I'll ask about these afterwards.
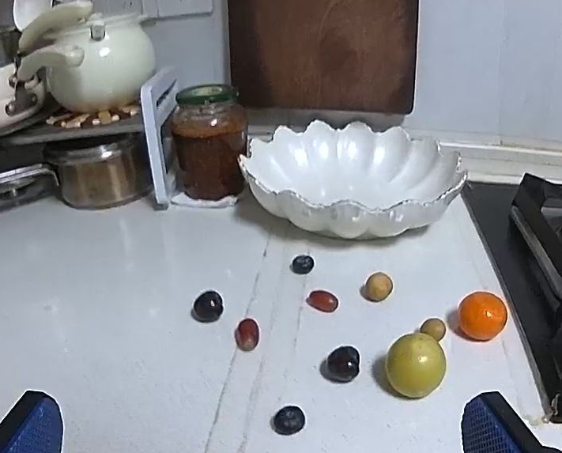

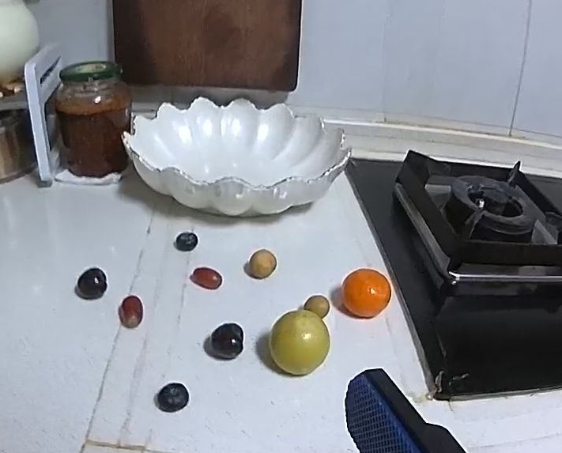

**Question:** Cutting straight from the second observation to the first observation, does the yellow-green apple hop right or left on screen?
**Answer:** Right.

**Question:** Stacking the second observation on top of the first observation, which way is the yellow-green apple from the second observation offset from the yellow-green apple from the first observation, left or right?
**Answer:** Left.

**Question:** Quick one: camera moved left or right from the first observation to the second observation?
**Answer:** Right.

